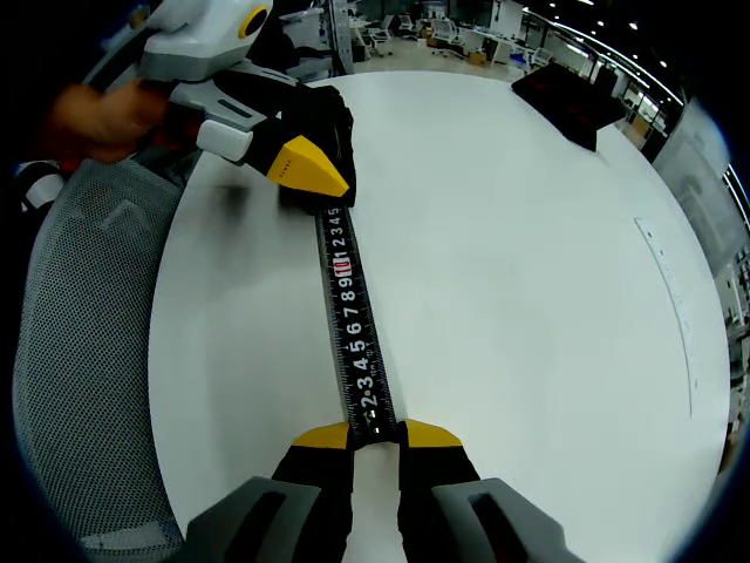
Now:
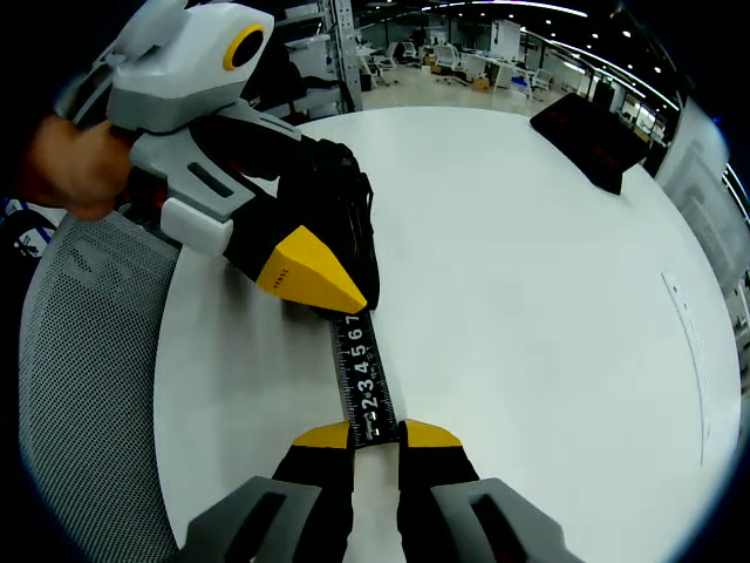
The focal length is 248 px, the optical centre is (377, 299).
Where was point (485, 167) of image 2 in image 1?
[462, 117]
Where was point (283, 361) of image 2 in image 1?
[278, 253]
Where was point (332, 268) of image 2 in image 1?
[325, 159]
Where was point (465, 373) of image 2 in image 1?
[436, 257]
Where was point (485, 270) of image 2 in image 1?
[454, 185]
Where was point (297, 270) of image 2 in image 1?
[298, 160]
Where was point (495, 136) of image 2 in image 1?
[475, 96]
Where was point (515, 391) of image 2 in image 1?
[482, 275]
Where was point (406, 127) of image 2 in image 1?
[393, 87]
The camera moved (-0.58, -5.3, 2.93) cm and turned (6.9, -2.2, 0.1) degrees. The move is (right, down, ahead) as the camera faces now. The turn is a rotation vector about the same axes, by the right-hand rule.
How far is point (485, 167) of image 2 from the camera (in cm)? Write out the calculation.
Same point in image 1: (462, 117)
Lens distortion: too large to triangulate
Depth ≈ 24.1 cm
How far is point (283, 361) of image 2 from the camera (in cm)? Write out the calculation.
Same point in image 1: (278, 253)
Lens distortion: too large to triangulate
Depth ≈ 14.9 cm
